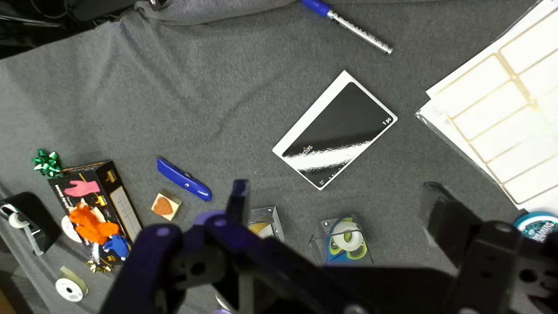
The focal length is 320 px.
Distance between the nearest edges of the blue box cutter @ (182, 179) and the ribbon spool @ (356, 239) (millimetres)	266
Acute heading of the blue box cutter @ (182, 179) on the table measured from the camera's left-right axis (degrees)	30
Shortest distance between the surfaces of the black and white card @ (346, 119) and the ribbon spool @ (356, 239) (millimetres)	71
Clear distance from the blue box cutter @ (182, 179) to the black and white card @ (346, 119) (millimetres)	171
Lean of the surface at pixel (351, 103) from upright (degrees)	89
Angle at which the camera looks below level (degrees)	64
